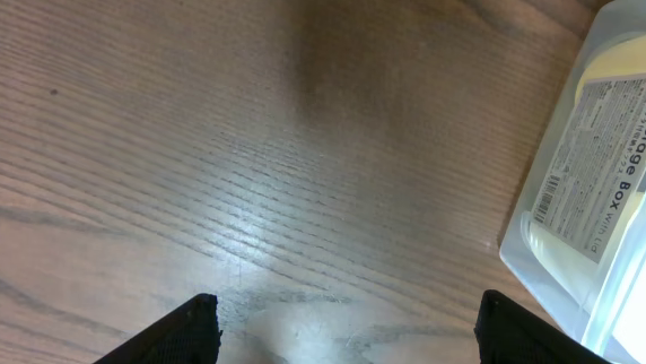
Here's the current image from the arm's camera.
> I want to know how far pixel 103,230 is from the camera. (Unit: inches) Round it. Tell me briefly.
The camera sees pixel 103,230 at a depth of 9 inches.
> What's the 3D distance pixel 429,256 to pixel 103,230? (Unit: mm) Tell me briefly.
Going straight from pixel 429,256 to pixel 103,230 covers 200 millimetres.
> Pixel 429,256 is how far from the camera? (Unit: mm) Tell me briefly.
The depth of pixel 429,256 is 233 millimetres.
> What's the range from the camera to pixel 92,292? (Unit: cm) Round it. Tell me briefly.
The distance from the camera to pixel 92,292 is 23 centimetres.
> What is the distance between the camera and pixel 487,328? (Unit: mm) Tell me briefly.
Relative to the camera, pixel 487,328 sits at a depth of 89 millimetres.
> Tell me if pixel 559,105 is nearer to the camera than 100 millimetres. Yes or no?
no
